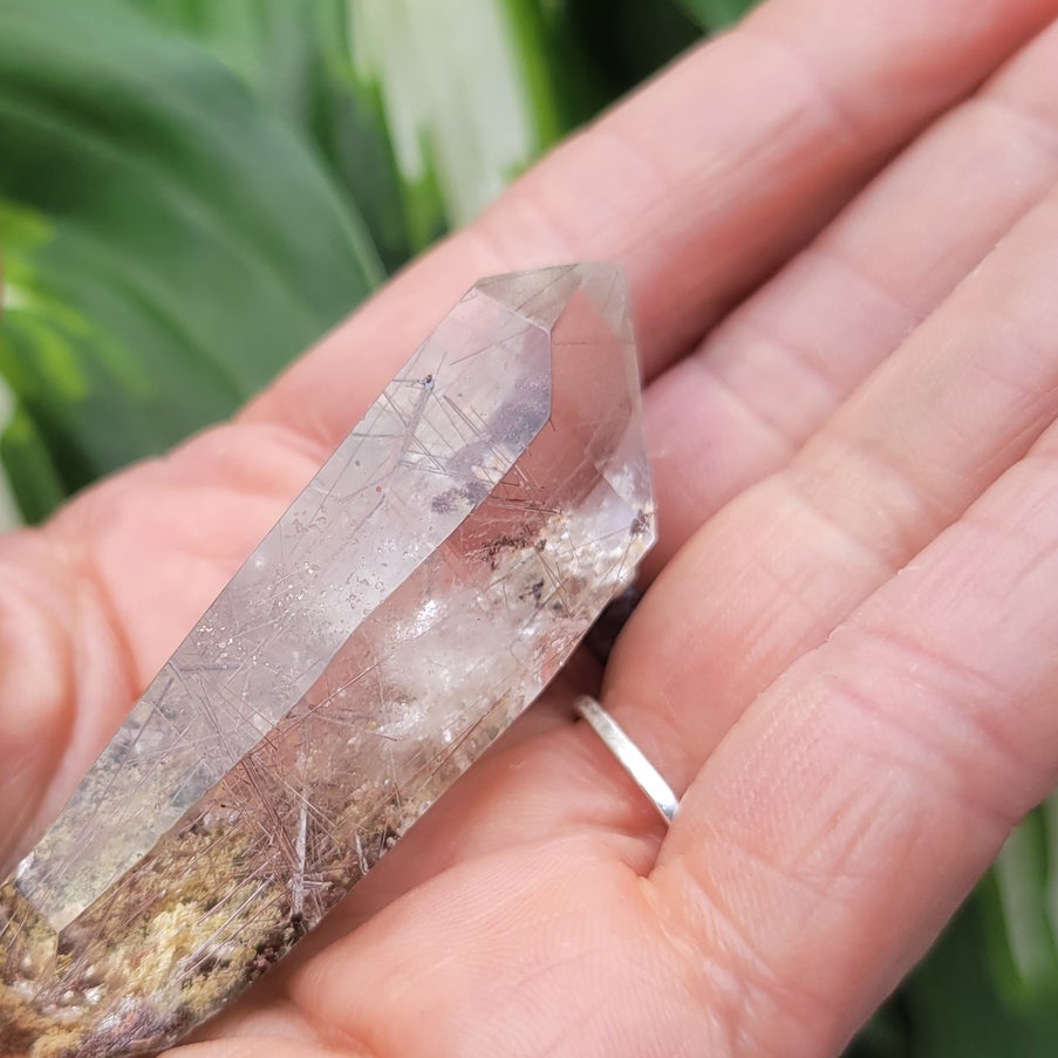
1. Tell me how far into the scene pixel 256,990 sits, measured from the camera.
It's 14.3 cm away.
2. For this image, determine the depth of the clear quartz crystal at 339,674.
It's about 14.2 cm away.
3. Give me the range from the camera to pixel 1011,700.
13.1 cm.
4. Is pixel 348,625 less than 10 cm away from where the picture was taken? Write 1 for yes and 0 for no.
0
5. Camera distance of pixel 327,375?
I'd estimate 16.9 cm.
